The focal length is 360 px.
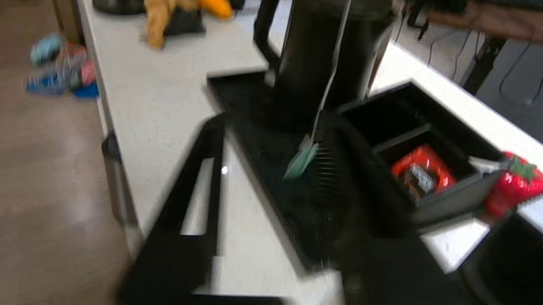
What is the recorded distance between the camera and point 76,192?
4.999 ft

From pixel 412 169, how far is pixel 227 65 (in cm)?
42.2

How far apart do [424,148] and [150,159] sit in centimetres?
36.7

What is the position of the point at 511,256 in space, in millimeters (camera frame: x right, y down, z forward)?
(164, 71, 263)

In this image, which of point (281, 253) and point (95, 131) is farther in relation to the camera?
point (95, 131)

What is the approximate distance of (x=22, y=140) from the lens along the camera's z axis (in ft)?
5.630

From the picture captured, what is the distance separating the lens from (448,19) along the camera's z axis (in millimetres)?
1144

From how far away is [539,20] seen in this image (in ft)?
3.834

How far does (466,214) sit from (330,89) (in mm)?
230

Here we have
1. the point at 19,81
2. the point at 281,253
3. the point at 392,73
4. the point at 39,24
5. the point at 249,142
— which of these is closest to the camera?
the point at 281,253

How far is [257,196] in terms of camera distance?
0.469m

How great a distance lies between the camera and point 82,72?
203.3cm

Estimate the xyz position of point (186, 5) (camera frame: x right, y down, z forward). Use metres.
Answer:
(-0.200, -0.349, 0.833)

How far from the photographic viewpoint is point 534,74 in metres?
1.585

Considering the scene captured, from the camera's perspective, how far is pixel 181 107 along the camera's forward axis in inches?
23.75

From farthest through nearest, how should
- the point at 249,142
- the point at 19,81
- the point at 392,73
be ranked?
the point at 19,81
the point at 392,73
the point at 249,142

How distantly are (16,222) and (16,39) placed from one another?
1.676 metres

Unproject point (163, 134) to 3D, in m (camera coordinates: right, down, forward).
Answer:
(-0.168, -0.027, 0.553)

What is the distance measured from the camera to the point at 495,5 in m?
1.238

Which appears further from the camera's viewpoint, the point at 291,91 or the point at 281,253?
the point at 291,91

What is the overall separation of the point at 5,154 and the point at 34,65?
0.817m

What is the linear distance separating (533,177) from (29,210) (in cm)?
165.8

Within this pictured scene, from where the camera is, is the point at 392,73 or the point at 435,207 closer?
the point at 435,207
